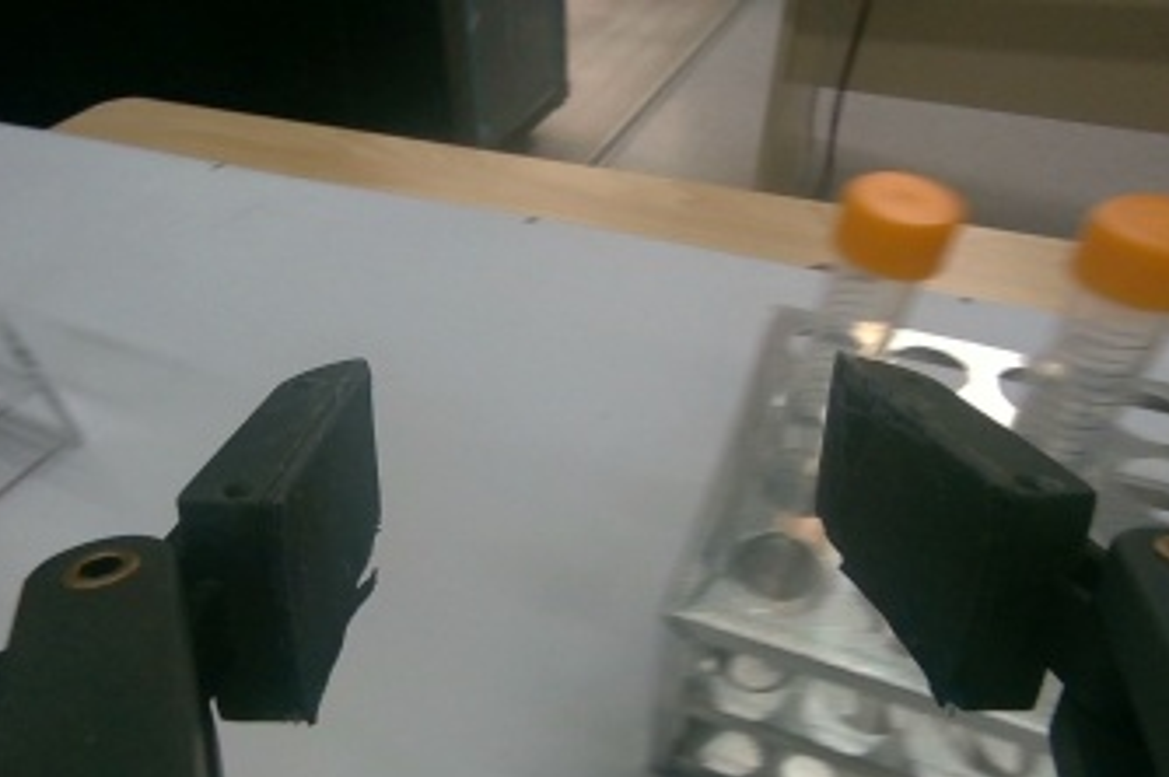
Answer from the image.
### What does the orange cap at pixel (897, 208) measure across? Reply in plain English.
1.8 cm

